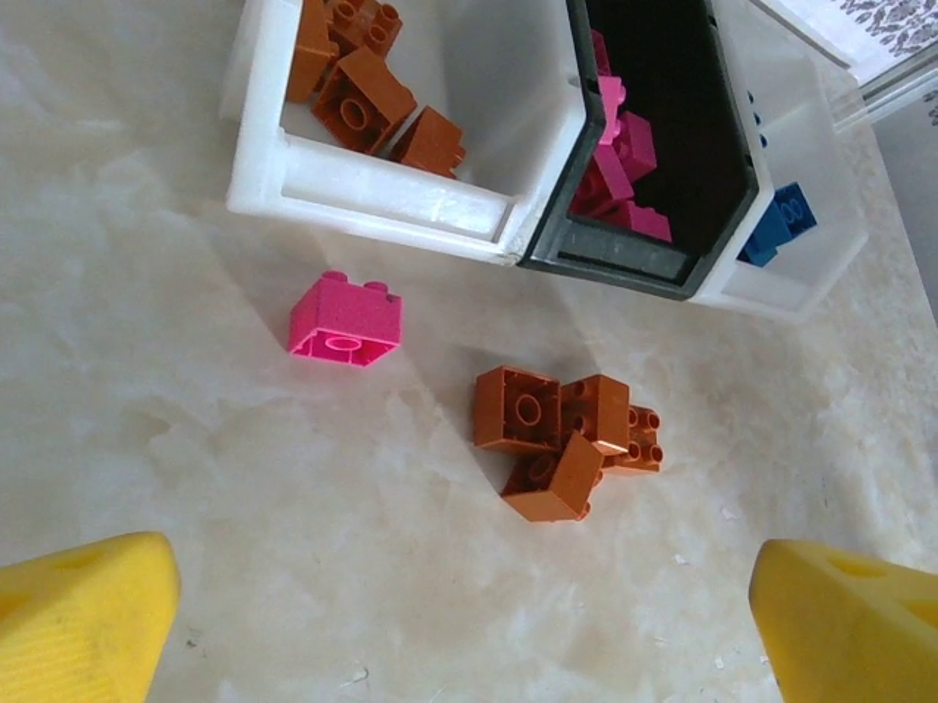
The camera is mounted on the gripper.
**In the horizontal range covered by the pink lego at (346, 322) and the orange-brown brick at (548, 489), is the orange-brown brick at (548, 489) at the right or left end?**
Right.

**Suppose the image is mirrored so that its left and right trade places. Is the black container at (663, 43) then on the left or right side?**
Left.

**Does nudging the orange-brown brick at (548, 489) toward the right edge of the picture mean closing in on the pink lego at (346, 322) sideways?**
No.

